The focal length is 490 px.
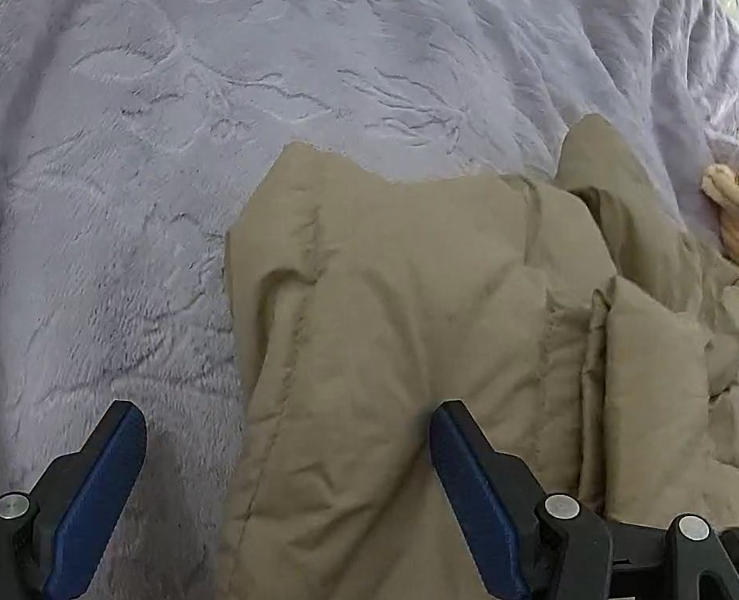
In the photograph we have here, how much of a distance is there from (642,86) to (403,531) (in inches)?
23.42

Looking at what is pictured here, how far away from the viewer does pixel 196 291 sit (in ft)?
0.452

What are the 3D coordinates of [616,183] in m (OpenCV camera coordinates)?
(0.134, -0.059, 0.230)

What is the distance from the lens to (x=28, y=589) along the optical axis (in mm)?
48

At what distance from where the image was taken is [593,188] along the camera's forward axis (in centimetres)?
23.3

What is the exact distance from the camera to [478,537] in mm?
83

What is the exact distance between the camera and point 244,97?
173mm

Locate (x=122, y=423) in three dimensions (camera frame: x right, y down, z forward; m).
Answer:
(-0.053, 0.028, 0.094)

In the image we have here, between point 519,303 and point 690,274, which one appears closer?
point 519,303

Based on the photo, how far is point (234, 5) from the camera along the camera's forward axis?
188 mm

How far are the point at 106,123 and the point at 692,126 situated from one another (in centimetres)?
66.2

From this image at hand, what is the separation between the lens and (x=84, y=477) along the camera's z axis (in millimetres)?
74

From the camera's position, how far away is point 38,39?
4.93 inches

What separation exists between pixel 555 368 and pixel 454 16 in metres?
0.271

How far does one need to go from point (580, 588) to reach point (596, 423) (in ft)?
0.243

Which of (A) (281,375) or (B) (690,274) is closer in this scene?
(A) (281,375)

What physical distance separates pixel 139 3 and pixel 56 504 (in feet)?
0.632

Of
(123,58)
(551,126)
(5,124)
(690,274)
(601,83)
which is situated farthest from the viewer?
(601,83)

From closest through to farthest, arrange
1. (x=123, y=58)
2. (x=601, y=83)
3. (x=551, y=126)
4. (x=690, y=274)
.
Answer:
1. (x=123, y=58)
2. (x=690, y=274)
3. (x=551, y=126)
4. (x=601, y=83)

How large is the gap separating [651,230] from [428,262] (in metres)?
0.163

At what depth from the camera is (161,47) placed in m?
0.160

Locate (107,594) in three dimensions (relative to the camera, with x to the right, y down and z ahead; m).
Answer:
(-0.064, 0.079, 0.097)

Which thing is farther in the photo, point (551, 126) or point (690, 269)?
point (551, 126)
